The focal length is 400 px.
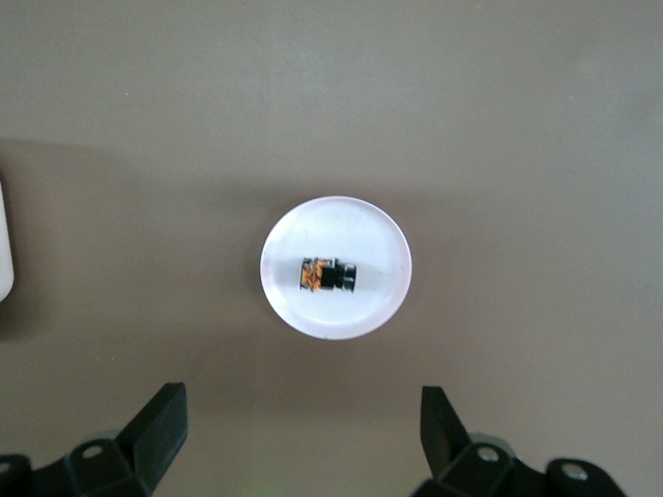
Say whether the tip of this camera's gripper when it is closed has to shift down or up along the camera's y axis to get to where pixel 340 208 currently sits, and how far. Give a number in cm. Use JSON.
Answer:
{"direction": "up", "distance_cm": 11.0}

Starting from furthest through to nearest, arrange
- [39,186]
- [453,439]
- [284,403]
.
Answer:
[284,403] > [39,186] > [453,439]

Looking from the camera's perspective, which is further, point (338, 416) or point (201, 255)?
point (338, 416)

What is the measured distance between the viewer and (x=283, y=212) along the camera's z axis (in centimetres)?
48.9

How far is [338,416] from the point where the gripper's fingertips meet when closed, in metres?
0.445

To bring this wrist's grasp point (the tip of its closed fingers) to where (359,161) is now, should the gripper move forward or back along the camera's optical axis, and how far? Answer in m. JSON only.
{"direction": "forward", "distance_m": 0.311}

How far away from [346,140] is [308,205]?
0.290ft

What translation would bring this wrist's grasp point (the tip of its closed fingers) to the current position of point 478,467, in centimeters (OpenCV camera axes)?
(4.7, -0.5, -6.4)

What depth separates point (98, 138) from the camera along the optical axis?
1.502 feet

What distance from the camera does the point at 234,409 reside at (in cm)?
56.3

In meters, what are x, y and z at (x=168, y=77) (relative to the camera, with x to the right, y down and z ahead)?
(-0.184, -0.193, 0.443)

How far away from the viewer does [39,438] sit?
1.854ft

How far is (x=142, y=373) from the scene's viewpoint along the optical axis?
0.543 m

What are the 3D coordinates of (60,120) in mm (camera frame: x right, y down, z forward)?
(-311, -148, 451)

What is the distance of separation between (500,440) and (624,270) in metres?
0.297

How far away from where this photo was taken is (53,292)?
1.664 feet

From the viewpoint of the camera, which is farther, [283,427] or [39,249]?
[283,427]

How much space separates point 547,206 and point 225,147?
1.310 feet

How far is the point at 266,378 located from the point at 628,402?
52.5 centimetres

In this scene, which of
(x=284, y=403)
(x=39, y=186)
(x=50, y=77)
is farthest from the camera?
(x=284, y=403)

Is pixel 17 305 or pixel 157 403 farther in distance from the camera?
pixel 17 305

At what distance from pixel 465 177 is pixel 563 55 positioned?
17.0cm

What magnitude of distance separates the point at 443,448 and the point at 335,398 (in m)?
0.468

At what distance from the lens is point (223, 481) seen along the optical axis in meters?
0.597

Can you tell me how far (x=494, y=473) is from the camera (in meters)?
0.098

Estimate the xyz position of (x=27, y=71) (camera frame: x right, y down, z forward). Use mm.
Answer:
(-337, -196, 437)

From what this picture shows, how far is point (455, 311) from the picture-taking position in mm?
532
